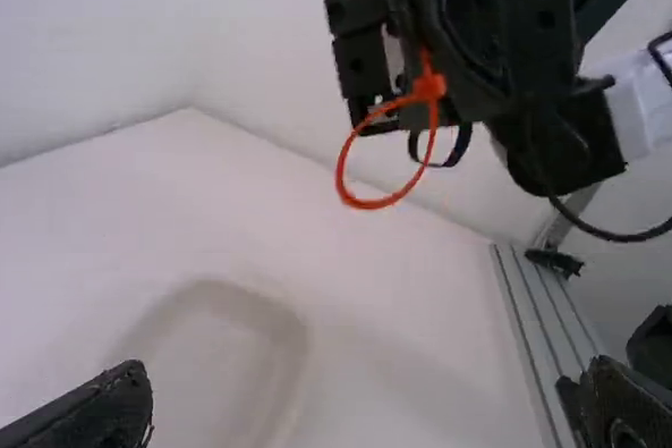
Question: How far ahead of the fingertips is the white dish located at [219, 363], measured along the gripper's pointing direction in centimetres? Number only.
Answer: 21.8

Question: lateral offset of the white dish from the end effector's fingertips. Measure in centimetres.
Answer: 12.7 to the left

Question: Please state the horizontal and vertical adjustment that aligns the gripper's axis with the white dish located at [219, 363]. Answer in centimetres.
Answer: 12.7 to the left, 20.6 down

